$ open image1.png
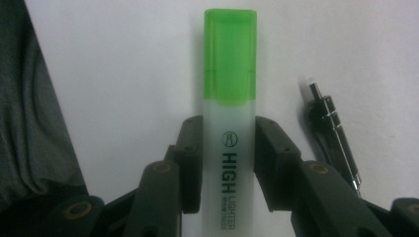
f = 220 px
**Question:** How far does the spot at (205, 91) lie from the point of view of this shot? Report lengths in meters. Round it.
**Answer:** Its depth is about 0.08 m.

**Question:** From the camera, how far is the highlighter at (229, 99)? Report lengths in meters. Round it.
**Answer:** The highlighter at (229, 99) sits about 0.08 m away.

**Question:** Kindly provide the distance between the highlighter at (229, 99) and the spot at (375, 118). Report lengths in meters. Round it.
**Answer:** Approximately 0.10 m.

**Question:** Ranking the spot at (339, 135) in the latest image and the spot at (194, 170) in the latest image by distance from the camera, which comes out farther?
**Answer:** Probably the spot at (339, 135) in the latest image.

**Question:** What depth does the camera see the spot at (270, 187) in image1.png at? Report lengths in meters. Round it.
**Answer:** About 0.08 m from the camera.

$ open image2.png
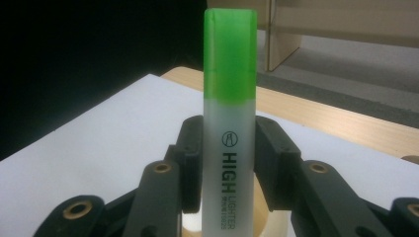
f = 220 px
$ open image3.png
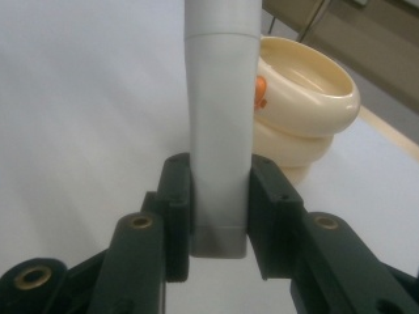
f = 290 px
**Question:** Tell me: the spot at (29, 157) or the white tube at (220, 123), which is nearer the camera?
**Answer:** Pretty sure it's the white tube at (220, 123).

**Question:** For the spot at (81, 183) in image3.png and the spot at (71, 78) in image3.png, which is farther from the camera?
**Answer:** The spot at (71, 78) in image3.png is farther.

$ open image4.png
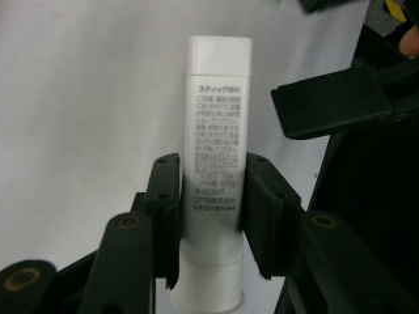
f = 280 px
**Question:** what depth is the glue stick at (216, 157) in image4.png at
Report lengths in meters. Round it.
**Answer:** 0.08 m.

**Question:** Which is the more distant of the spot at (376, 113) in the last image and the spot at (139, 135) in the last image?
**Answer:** The spot at (139, 135) in the last image is farther.

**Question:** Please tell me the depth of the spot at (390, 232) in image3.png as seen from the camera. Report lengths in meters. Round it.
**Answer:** About 0.27 m.

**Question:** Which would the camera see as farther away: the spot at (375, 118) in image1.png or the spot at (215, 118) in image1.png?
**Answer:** The spot at (375, 118) in image1.png is the farther one.

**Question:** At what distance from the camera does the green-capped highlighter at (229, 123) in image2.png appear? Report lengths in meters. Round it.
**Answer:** It's roughly 0.08 m from the lens.

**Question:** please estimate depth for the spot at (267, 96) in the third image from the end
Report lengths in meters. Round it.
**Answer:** Close to 0.45 m.

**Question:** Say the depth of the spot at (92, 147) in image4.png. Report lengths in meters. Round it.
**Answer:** 0.15 m, roughly.

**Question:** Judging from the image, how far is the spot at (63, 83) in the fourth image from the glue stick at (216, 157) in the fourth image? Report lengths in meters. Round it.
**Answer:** They're about 0.11 m apart.

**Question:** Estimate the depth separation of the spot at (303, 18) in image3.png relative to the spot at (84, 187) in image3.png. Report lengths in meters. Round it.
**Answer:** The spot at (303, 18) in image3.png is farther by 1.31 m.

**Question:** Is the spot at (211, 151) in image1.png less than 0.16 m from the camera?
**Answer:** yes

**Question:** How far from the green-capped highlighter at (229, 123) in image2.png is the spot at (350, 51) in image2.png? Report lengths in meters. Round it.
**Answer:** Straight line: 2.24 m.

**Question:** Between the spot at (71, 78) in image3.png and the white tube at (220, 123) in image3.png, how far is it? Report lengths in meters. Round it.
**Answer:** That's roughly 0.25 m.

